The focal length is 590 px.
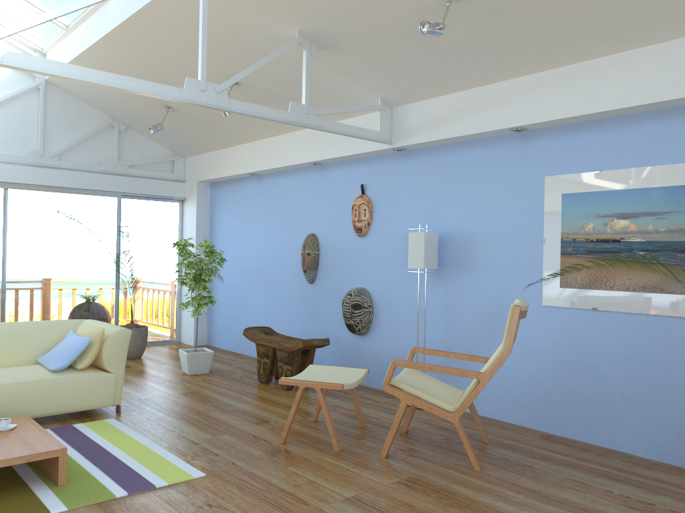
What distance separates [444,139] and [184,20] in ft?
7.69

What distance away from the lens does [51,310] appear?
7090 millimetres

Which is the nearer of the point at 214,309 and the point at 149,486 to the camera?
the point at 149,486

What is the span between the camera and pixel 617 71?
12.2 ft

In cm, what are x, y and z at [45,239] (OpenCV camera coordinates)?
(-352, -20, 703)

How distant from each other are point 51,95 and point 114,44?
77.0 inches

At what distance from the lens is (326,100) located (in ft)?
17.8

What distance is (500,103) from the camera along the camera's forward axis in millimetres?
4369

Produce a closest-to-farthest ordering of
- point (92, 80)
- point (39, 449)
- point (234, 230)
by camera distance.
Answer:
point (39, 449)
point (92, 80)
point (234, 230)

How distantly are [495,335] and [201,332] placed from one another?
4.59 m

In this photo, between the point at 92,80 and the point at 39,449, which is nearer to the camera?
the point at 39,449

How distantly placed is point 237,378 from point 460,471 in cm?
301

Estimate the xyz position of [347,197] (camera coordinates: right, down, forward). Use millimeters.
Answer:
(50, -592, 5931)

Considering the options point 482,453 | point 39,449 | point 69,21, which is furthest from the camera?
point 69,21

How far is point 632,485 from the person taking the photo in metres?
3.29

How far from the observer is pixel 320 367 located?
171 inches

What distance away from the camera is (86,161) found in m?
7.36

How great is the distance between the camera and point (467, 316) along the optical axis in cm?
481

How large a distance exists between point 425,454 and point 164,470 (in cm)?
157

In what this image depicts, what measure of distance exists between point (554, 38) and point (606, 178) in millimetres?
976

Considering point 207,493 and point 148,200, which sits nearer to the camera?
point 207,493

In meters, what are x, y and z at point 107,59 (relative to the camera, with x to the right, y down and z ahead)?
(-2.37, -1.99, 5.97)

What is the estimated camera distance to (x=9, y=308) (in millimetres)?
6793
